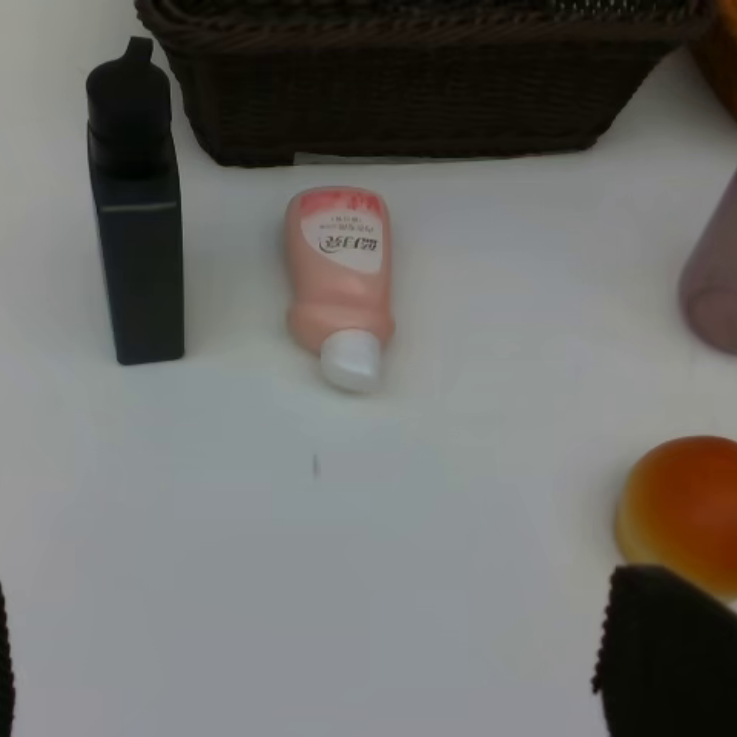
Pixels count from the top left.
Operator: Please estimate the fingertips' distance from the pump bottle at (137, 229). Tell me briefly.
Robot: Around 10.7 inches, I'd say.
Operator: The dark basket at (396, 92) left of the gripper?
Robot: no
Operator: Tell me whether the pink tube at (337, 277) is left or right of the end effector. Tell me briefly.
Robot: Right, I think.
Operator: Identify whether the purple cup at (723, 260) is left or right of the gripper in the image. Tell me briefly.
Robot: Right, no doubt.
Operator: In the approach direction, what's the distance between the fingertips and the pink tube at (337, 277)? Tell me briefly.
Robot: About 12.9 inches, forward only.
